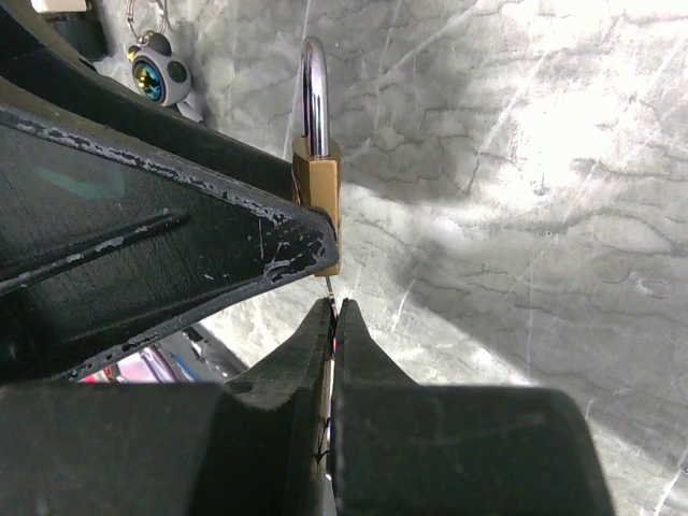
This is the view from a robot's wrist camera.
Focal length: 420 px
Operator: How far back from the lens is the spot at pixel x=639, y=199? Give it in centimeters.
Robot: around 9 centimeters
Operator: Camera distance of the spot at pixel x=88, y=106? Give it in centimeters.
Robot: around 11 centimeters
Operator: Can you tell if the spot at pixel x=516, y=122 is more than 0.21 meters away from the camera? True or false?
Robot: false
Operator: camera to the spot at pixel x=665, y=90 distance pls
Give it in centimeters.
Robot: around 8 centimeters
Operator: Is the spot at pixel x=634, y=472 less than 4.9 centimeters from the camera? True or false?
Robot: false
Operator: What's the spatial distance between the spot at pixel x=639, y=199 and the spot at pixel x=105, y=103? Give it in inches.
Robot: around 5 inches
